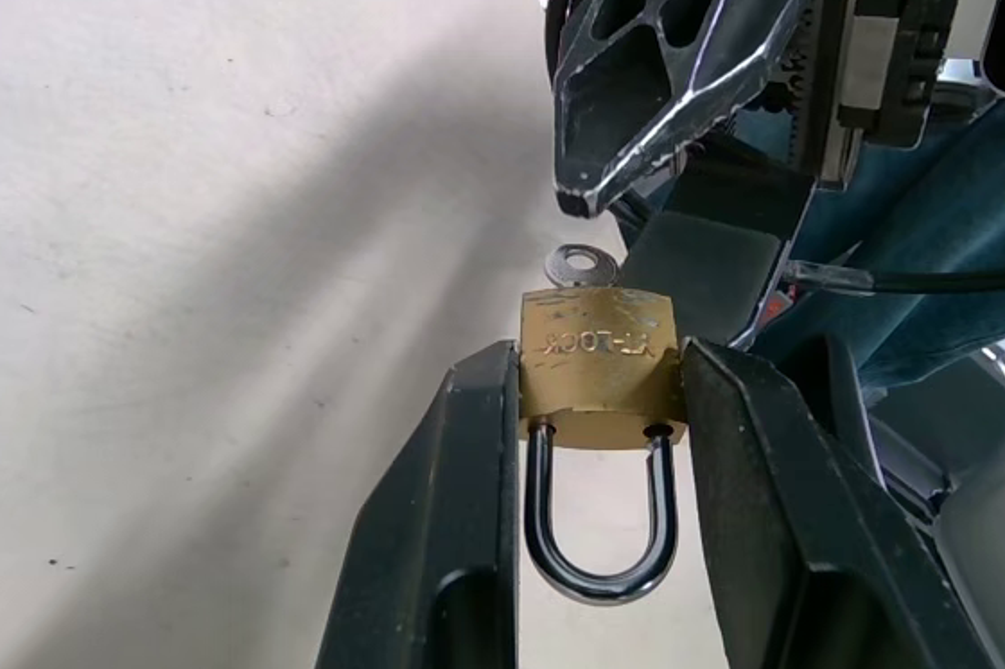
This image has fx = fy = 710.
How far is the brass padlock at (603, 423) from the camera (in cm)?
9.3
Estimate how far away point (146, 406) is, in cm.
13.6
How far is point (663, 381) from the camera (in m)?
0.095
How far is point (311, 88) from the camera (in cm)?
22.6
